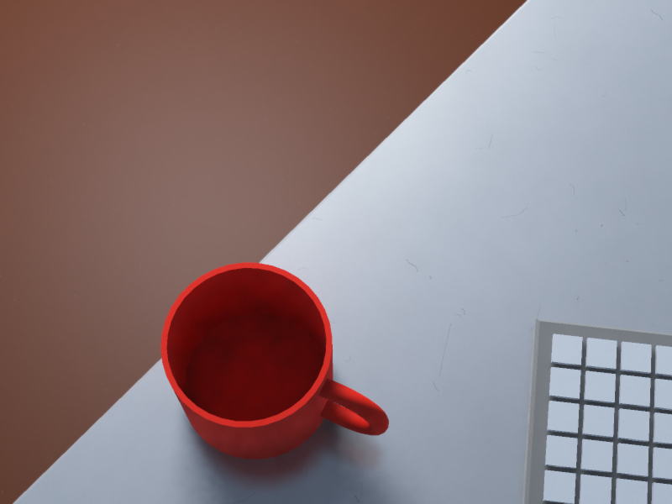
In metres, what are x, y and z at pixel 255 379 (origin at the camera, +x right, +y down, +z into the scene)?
(-0.045, 0.071, 0.684)

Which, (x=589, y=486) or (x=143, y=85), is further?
(x=143, y=85)

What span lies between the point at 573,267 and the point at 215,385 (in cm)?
21.7

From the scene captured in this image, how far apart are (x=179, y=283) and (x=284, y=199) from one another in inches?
6.65

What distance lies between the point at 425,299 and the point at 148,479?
185mm

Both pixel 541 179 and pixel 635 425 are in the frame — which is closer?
pixel 635 425

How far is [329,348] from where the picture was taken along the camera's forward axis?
61.2cm

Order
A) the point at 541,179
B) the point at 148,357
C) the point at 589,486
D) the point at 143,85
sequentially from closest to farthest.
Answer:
the point at 589,486 → the point at 541,179 → the point at 148,357 → the point at 143,85

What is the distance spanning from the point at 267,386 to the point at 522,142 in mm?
214

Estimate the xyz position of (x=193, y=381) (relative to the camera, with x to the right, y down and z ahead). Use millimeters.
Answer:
(-79, 72, 684)

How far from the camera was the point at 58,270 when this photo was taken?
4.955 ft

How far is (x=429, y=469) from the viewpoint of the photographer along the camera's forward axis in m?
0.670

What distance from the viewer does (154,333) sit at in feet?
4.860

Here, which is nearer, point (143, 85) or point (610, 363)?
point (610, 363)

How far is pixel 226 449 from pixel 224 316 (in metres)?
0.076

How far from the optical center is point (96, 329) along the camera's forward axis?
1483 millimetres

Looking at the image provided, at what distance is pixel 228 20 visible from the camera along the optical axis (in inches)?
64.34

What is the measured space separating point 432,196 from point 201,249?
824mm

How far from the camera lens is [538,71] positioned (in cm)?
75.7

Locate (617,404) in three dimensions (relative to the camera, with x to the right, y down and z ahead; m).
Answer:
(0.153, 0.083, 0.668)

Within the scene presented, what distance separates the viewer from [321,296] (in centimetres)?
70.6

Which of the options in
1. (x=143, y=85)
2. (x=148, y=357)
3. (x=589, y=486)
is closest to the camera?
(x=589, y=486)

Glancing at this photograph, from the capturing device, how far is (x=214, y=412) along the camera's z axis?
2.223 ft
